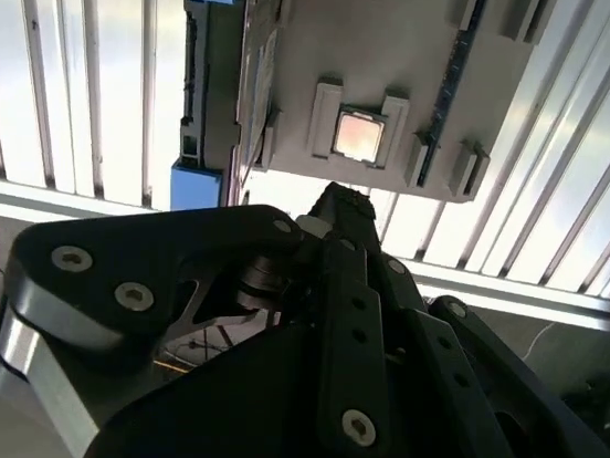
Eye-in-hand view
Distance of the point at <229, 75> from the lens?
16.5 cm.
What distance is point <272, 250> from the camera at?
10.6 cm.
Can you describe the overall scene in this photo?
A black mechanical gripper with metal bolts fills the lower part of the view, reaching towards a grey fixture that holds a shiny square part and a long, narrow dark strip. The fixture sits on a bright, grooved metal surface, with a dark piece with blue parts to its left. Beyond the edge of the metal surface is a darker floor area.
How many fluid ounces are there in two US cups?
Two US cups equal 16 US fluid ounces.
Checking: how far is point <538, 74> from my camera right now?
30.3 cm.
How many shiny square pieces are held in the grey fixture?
Just one.
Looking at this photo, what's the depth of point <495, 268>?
38.8 cm.
